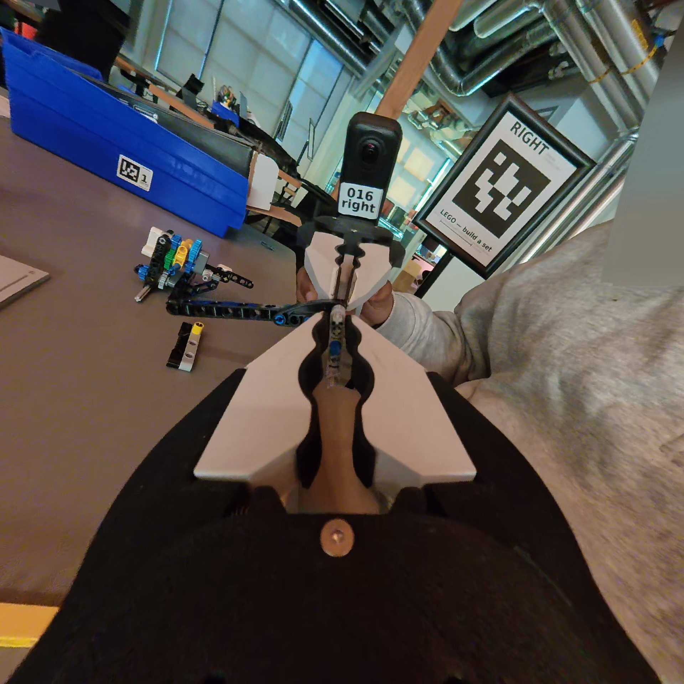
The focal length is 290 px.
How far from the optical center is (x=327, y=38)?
4.499 m

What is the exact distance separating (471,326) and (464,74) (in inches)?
172.47

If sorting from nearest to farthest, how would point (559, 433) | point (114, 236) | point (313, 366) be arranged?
point (313, 366)
point (559, 433)
point (114, 236)

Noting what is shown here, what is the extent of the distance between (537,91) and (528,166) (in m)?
3.431

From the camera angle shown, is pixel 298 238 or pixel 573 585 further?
pixel 298 238

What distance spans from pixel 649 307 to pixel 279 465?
269mm

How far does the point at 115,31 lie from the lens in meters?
1.691

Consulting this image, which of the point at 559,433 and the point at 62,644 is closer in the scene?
the point at 62,644

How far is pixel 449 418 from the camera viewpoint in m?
0.078

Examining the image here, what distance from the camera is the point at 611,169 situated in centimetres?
234.4

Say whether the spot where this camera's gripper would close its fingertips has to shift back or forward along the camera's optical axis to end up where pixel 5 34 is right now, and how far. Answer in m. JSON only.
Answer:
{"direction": "forward", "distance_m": 0.160}

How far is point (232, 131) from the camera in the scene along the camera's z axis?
55.08 inches

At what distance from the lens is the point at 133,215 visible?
36.6 centimetres

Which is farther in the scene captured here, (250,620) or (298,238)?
(298,238)

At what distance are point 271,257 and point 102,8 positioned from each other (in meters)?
2.271

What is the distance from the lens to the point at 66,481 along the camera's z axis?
127 millimetres

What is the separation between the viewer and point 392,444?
71 mm

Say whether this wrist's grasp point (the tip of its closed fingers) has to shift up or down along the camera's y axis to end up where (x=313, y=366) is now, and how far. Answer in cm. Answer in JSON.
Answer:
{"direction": "down", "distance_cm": 2.3}

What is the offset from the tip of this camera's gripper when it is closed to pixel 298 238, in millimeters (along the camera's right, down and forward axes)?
(-34, -65, 69)

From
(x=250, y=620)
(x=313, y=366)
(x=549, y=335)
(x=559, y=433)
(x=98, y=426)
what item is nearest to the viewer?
(x=250, y=620)

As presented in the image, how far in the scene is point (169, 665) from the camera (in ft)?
0.123

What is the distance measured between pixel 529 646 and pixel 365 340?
8.5cm

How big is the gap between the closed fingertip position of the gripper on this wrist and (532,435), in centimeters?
18.4

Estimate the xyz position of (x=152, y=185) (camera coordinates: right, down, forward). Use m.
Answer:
(-0.273, -0.225, 0.413)

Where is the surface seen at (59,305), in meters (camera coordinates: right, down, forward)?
(-0.195, -0.025, 0.198)

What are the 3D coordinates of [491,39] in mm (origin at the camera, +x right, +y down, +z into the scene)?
(1349, -2742, 2597)

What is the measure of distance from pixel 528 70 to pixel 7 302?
176.24 inches
